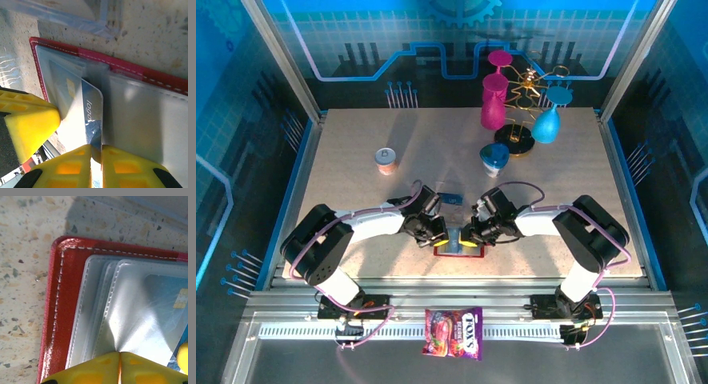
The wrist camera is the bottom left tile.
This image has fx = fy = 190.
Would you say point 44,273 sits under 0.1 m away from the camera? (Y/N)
Y
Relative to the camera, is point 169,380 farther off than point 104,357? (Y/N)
N
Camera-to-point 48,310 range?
0.070 m, roughly.
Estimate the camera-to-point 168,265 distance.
0.077 m.
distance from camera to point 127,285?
Maybe 0.073 m.
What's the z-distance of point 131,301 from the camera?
That's 0.077 m.
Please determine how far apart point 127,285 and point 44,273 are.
Approximately 0.031 m.
